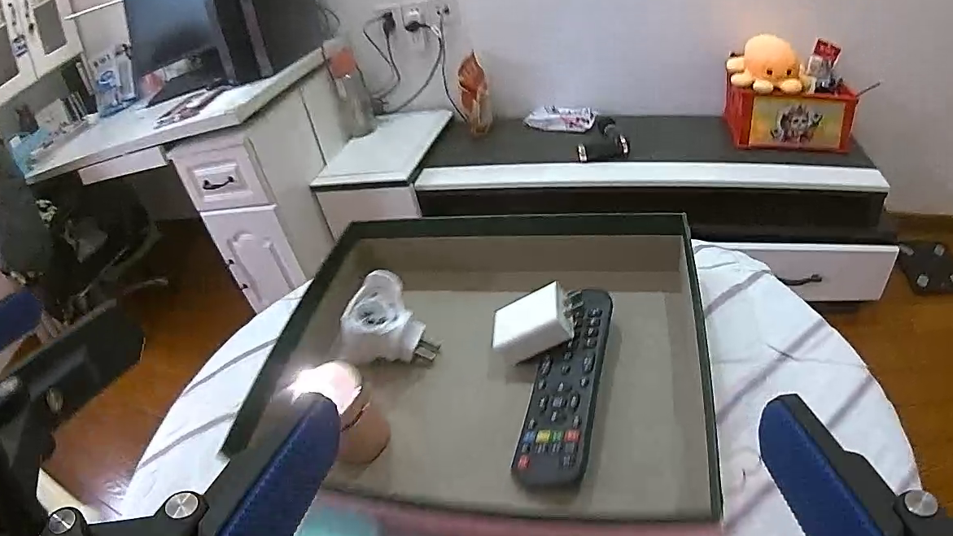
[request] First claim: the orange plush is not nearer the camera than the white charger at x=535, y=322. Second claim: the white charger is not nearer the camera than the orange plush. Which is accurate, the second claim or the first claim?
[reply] The first claim
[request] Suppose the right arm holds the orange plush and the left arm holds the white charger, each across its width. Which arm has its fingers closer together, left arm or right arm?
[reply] Left arm
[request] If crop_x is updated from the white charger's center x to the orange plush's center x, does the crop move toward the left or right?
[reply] Right
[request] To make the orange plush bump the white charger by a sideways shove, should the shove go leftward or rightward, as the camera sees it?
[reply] Leftward
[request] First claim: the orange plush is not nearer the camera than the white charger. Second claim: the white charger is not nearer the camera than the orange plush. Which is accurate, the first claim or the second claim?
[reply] The first claim
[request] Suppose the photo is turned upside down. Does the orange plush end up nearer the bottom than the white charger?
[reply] Yes
